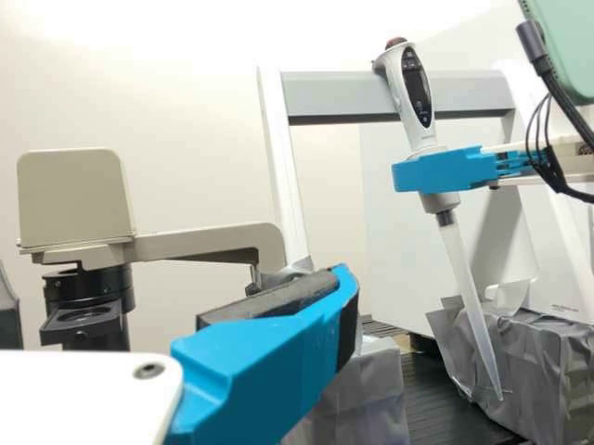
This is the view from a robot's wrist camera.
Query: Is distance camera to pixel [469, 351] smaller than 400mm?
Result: No.
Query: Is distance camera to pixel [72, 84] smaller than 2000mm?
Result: Yes.
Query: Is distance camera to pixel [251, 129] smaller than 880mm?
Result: No.
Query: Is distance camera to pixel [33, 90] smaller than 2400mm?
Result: Yes.
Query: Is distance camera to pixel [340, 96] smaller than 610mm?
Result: Yes.
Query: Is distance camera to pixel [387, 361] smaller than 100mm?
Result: No.
